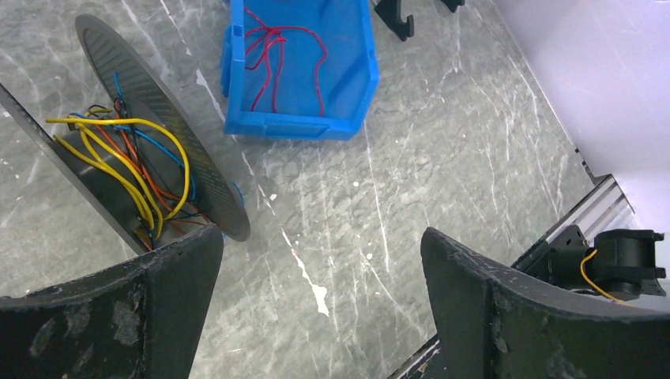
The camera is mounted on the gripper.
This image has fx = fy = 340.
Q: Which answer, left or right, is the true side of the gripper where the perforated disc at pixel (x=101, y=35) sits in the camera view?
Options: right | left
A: left
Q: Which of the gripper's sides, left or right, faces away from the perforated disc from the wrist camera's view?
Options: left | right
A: right
